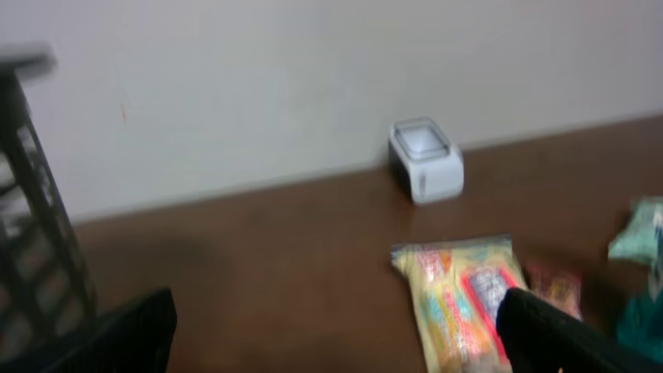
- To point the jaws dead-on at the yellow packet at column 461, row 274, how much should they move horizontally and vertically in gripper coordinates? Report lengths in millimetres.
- Right by 119 mm / down by 138 mm
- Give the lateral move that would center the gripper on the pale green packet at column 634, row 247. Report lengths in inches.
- Right by 12.7 in
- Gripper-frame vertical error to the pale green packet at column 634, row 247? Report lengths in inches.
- Down by 5.7 in
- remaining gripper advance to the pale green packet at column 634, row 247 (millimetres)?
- 224 mm
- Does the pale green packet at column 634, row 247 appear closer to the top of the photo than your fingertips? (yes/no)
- Yes
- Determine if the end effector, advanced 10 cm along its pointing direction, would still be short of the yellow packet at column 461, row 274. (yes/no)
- Yes
